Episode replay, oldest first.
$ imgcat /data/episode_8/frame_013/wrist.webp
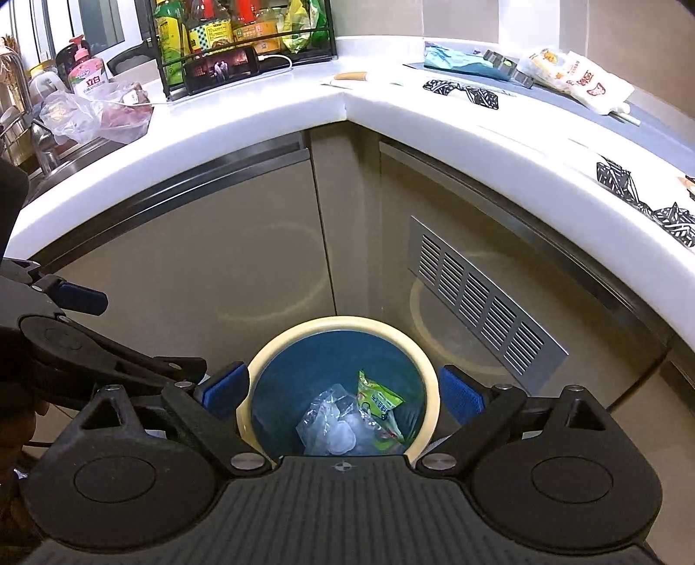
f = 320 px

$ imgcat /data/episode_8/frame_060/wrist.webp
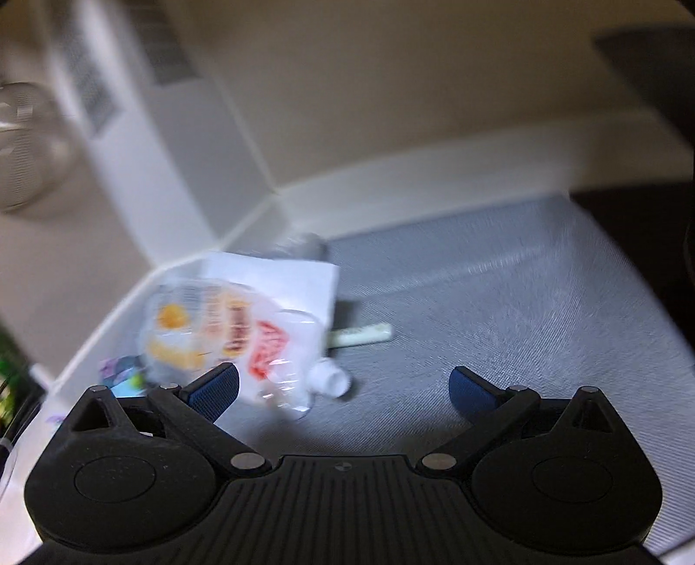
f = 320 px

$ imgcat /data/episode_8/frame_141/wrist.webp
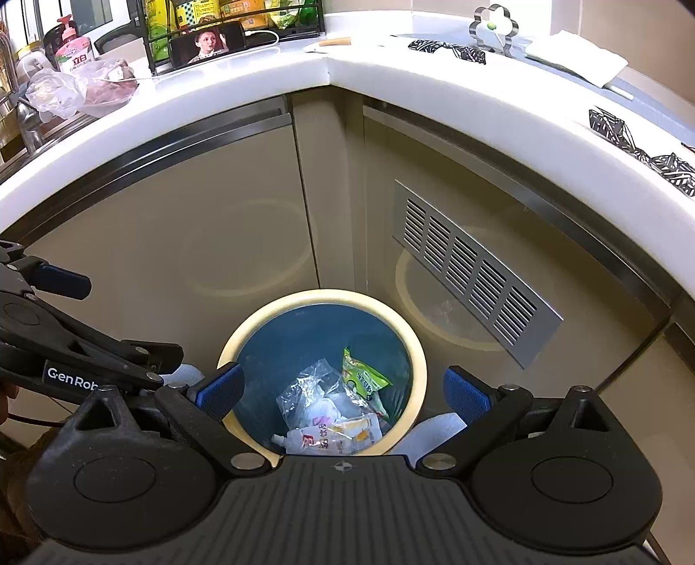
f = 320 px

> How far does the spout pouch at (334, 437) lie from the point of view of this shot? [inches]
20.6 in.
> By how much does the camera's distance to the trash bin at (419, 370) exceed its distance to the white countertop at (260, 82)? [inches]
4.4 in.
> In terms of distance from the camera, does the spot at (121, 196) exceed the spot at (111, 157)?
Yes.
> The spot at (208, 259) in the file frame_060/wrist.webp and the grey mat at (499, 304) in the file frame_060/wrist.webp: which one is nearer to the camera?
The grey mat at (499, 304) in the file frame_060/wrist.webp.
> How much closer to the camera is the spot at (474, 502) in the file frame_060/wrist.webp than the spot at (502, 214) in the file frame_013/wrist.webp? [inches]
7.5 in.
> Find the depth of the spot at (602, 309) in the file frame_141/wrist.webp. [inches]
6.9 in.
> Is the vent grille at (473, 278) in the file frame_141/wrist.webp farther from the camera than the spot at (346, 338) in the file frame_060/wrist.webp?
Yes.
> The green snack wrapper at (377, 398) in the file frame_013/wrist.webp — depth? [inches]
22.2 in.
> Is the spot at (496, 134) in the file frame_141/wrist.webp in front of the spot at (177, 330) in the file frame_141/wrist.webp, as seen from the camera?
Yes.
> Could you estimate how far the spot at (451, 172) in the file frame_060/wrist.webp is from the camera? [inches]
13.6 in.
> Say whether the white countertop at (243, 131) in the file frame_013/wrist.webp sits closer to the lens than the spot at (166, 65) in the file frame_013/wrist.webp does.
Yes.
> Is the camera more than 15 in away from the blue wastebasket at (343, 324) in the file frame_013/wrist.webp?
Yes.
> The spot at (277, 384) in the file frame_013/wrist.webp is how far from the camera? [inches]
20.9 in.
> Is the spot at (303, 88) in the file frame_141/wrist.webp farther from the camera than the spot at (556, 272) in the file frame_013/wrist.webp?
Yes.
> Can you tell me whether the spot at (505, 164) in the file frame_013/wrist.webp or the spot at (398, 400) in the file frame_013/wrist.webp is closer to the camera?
The spot at (505, 164) in the file frame_013/wrist.webp.
